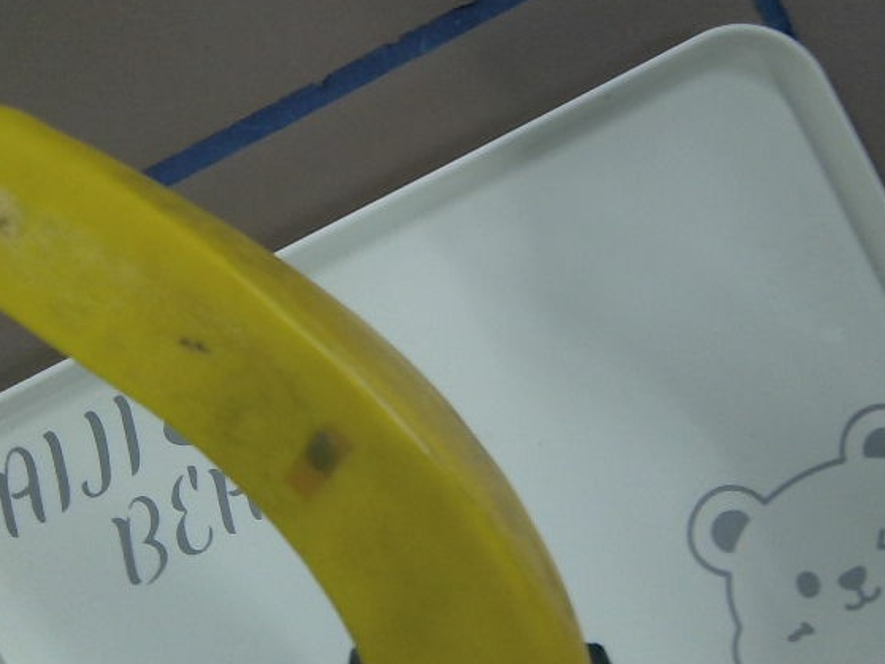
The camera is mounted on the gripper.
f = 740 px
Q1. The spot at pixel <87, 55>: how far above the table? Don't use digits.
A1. Zero centimetres

